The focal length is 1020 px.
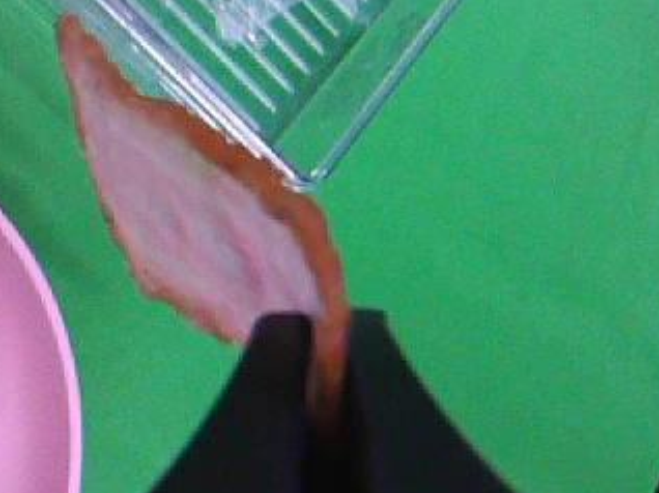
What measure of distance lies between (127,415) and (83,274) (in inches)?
1.85

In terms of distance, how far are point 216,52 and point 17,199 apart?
89mm

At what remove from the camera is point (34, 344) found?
29.6 cm

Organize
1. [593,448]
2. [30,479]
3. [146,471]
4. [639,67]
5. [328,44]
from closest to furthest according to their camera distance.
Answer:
[30,479], [146,471], [328,44], [593,448], [639,67]

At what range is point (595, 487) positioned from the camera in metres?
0.44

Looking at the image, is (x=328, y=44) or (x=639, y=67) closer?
(x=328, y=44)

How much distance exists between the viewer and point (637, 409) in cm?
45.6

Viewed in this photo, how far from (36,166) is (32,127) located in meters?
0.01

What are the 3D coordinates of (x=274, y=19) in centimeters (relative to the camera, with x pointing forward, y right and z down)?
(37.5, -2.1, -8.5)

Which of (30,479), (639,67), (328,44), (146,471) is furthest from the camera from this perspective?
(639,67)

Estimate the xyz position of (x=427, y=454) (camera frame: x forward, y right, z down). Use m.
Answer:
(0.088, 0.008, 0.017)

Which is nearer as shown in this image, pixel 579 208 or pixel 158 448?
pixel 158 448

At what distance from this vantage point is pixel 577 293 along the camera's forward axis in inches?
17.49

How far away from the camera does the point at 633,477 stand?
1.479 ft

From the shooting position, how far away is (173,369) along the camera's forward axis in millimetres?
345

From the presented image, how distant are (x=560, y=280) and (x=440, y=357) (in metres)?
0.07

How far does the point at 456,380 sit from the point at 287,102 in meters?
0.13

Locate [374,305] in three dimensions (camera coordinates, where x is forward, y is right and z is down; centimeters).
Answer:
(38.9, 1.7, 2.2)

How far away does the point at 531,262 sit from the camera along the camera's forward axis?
0.43m

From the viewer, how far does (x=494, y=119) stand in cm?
43.0

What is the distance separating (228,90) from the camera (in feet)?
1.19

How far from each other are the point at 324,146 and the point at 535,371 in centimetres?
15.2

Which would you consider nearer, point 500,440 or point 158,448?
point 158,448
